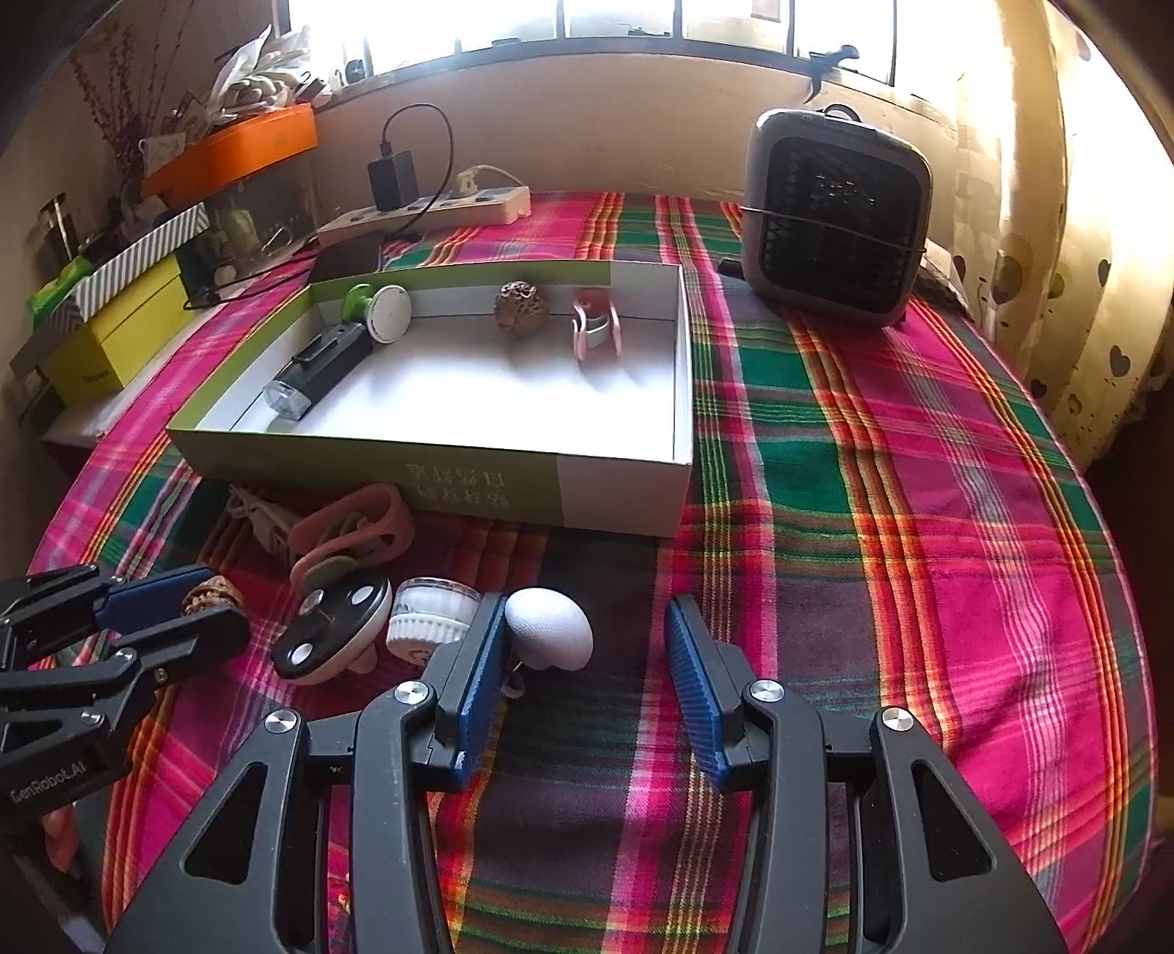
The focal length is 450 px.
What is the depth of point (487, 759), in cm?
10.4
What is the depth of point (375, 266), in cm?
31.5
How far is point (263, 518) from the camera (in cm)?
14.4
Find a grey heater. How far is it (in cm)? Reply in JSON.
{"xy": [837, 194], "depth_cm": 18.4}
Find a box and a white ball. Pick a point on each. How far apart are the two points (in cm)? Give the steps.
Box: at (478, 422), depth: about 18.9 cm
White ball: at (552, 630), depth: about 10.7 cm
Gap in the image plane: about 7.4 cm
Depth gap = 18.9 - 10.7 = 8.2 cm
Total distance = sqrt(gap in the image plane^2 + depth gap^2) = sqrt(7.4^2 + 8.2^2) = 11.0 cm
